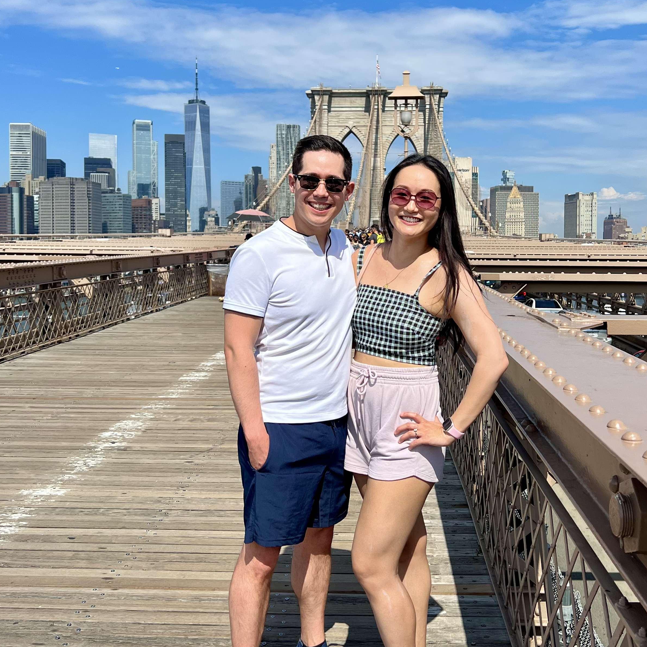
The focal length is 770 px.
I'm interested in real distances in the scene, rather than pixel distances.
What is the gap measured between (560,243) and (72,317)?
1695 cm

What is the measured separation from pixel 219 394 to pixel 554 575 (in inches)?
162

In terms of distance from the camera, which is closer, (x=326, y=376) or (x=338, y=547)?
(x=326, y=376)

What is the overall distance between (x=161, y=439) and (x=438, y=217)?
10.8ft

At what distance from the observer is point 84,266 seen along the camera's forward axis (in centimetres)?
949

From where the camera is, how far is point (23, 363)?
747 cm

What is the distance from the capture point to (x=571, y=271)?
9526mm

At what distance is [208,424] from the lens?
17.0ft

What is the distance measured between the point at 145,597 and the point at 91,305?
25.2ft

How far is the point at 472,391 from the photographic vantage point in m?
1.86

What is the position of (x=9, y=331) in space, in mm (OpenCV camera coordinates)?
(-3183, 77, 7936)

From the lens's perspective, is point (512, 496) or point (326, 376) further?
point (512, 496)

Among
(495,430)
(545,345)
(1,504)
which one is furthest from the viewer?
(1,504)

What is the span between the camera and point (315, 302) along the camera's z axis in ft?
6.29

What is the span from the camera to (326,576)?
2.23 m

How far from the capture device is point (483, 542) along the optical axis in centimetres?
318

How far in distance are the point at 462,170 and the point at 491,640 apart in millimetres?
66873

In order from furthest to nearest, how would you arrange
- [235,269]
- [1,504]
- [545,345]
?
1. [1,504]
2. [545,345]
3. [235,269]

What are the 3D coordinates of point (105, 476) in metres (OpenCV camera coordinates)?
(-1.14, 0.79, 4.13)

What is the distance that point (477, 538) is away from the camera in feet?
10.8

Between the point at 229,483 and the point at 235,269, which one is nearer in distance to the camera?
the point at 235,269

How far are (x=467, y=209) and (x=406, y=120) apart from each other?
50.4ft

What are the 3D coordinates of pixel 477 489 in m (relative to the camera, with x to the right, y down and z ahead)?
(0.70, 0.75, 3.51)
